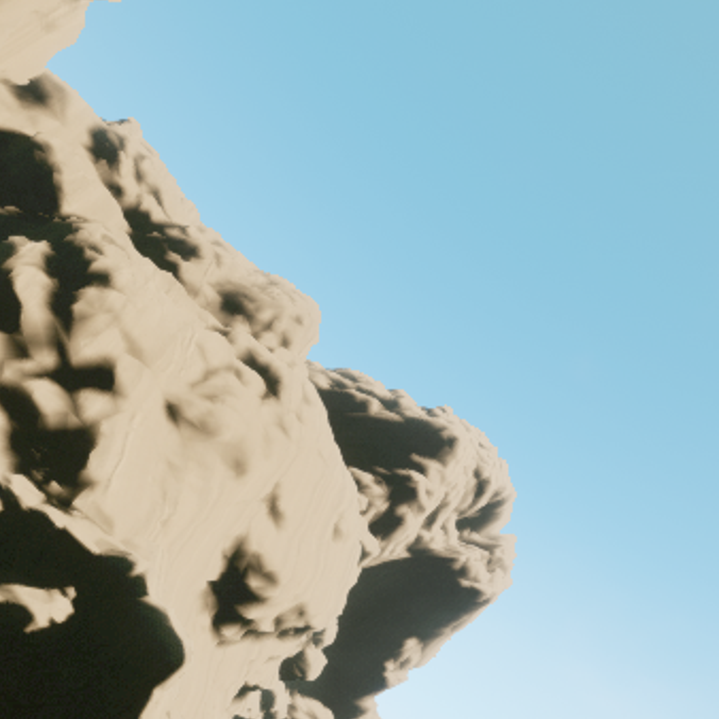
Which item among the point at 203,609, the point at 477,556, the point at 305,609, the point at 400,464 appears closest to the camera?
the point at 203,609

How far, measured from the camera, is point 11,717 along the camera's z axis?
16.3 metres

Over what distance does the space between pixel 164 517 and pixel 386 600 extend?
38.8m

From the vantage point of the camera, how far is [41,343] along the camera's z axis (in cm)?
2703

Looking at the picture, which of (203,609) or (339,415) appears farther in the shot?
(339,415)

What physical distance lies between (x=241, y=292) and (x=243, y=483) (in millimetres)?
18624

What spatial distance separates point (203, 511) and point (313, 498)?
29.0ft

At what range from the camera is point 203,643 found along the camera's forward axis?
27.2 m

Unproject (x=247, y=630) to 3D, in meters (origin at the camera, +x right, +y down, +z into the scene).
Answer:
(-5.02, 12.56, 30.08)

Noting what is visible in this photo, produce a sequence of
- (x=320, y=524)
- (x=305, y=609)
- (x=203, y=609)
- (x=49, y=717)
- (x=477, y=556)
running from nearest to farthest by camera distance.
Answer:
(x=49, y=717) < (x=203, y=609) < (x=305, y=609) < (x=320, y=524) < (x=477, y=556)

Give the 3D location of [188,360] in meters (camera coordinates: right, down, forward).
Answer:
(-7.72, 0.36, 32.15)

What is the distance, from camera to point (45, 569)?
19351 mm

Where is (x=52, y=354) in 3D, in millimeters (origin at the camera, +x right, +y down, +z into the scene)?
(-11556, 81, 27030)

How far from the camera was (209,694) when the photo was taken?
2746 centimetres

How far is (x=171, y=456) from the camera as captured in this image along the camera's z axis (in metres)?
26.3

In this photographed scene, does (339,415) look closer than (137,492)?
No

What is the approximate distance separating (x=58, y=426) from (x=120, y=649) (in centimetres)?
951

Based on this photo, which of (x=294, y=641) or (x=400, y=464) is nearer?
(x=294, y=641)

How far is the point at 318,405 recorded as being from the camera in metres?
36.3

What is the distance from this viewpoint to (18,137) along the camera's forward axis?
4213 cm

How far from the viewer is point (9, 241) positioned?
3096 centimetres

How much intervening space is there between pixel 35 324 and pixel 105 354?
2.65 m

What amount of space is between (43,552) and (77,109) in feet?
117
